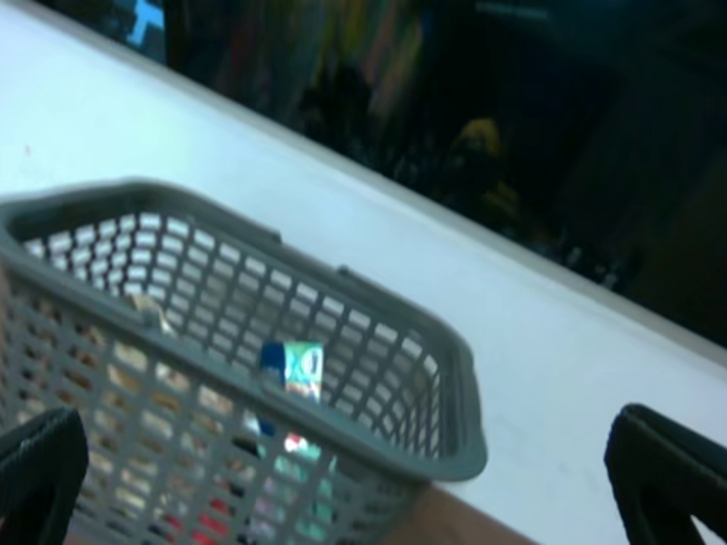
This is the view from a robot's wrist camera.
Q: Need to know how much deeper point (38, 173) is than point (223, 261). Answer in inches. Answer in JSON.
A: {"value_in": 7.6}
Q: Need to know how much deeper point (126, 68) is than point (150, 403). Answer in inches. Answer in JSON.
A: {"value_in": 13.9}
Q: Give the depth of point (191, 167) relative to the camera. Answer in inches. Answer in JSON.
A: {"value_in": 29.0}
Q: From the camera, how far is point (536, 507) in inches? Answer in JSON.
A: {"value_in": 29.6}
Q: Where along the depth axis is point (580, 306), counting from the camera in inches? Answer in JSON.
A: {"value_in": 26.2}
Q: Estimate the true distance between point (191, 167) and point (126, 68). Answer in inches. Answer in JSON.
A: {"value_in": 6.9}
